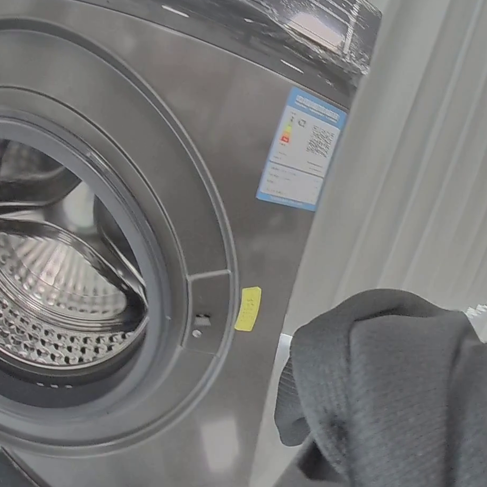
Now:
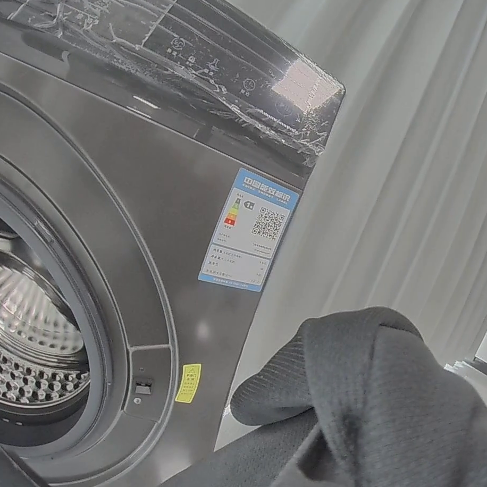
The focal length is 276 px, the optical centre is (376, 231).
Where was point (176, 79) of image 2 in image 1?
[230, 2]
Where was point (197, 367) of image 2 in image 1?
[256, 290]
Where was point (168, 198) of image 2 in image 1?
[225, 117]
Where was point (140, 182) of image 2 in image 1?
[197, 103]
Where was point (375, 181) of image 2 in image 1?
[397, 121]
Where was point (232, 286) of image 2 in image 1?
[288, 205]
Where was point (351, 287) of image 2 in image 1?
[378, 230]
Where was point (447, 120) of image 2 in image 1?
[464, 59]
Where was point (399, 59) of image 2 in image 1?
out of view
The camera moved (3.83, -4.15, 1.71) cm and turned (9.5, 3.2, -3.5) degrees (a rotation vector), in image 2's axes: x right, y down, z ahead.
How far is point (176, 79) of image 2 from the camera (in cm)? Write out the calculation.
Match in image 1: (230, 2)
Lens distortion: too large to triangulate
Estimated depth ≈ 16.5 cm
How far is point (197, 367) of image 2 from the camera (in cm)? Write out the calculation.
Match in image 1: (256, 290)
Lens distortion: too large to triangulate
Estimated depth ≈ 23.8 cm
